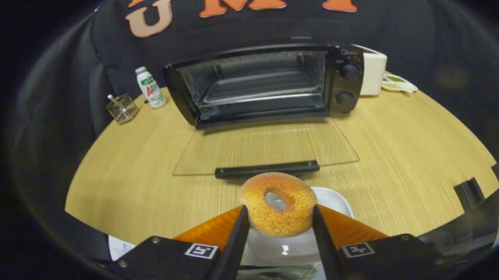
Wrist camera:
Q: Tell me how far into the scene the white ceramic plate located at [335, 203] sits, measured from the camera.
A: Approximately 210 millimeters.
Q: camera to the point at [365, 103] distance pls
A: Approximately 381 millimeters.
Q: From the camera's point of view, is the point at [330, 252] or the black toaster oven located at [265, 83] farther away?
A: The black toaster oven located at [265, 83].
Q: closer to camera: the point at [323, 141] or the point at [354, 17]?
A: The point at [323, 141].
